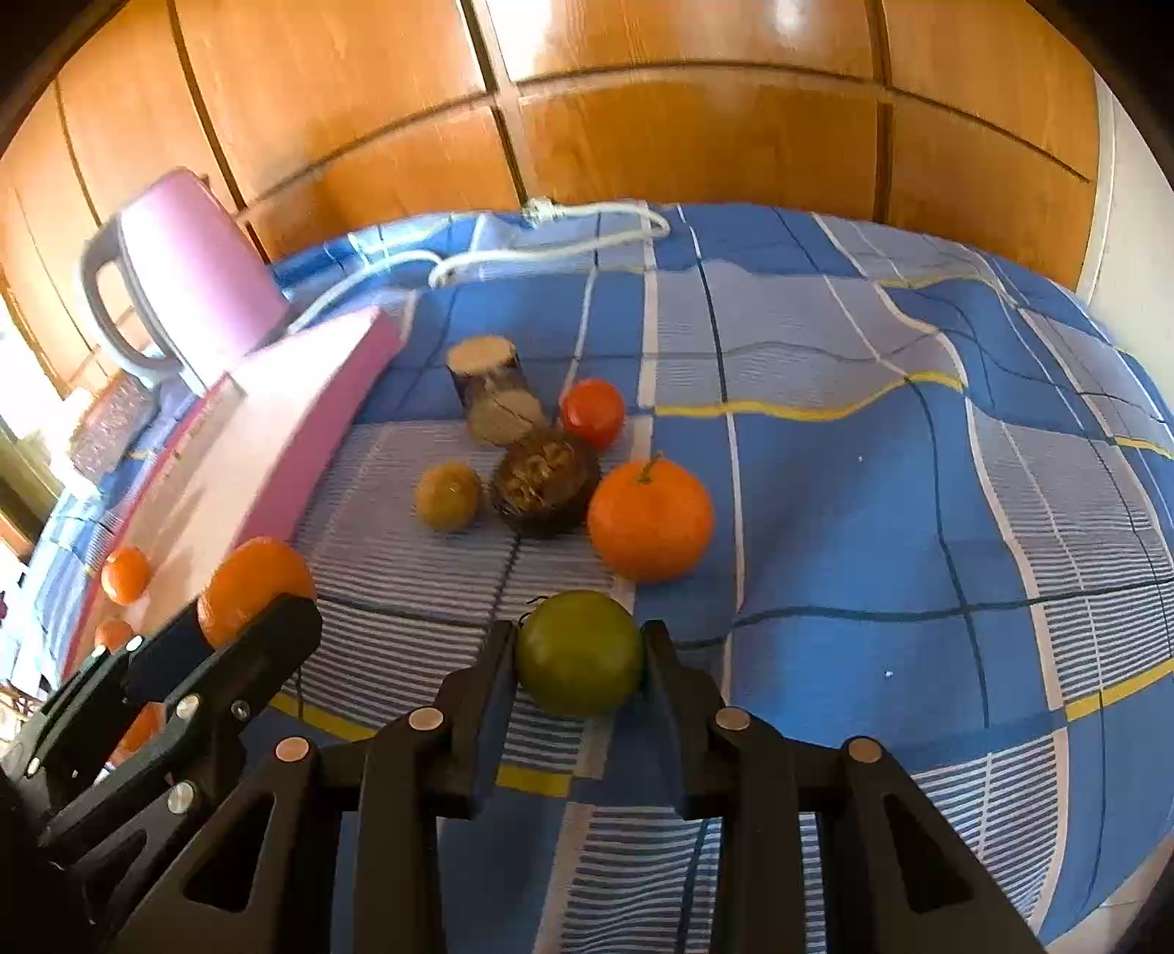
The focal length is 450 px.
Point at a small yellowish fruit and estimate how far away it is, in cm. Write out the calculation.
Pixel: (448, 496)
Edges: (449, 461), (449, 533)
Size in the image = 533 - 461 = 72 px
Actual size ≈ 2.7 cm
Depth = focal length · actual size / size in the image = 450 · 2.7 / 72 = 16.9 cm
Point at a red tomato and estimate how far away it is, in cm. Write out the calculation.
Pixel: (593, 413)
Edges: (567, 392), (623, 429)
Size in the image = √((623 - 567)² + (429 - 392)²) = 67 px
Actual size ≈ 2.7 cm
Depth = focal length · actual size / size in the image = 450 · 2.7 / 67 = 18.1 cm
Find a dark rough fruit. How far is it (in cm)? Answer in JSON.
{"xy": [545, 481], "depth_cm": 15.3}
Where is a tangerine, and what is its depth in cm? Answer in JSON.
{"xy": [650, 518], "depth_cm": 12.8}
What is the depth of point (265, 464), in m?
0.224
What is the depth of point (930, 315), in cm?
20.5
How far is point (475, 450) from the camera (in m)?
0.199
